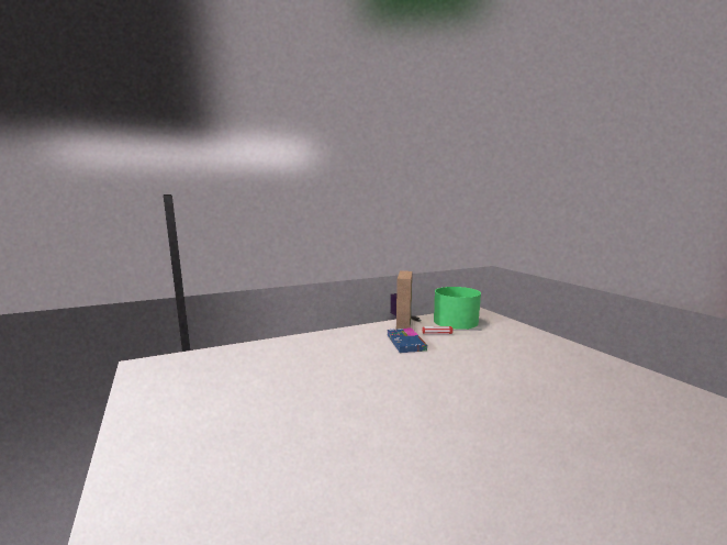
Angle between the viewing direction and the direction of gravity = 79°
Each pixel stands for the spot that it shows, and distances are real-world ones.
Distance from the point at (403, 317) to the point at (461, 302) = 160mm
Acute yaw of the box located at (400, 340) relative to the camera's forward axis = 11°
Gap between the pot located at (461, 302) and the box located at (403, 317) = 64mm
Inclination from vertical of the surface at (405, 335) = 90°
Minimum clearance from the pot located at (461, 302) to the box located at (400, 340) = 103mm
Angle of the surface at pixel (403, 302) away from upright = 0°
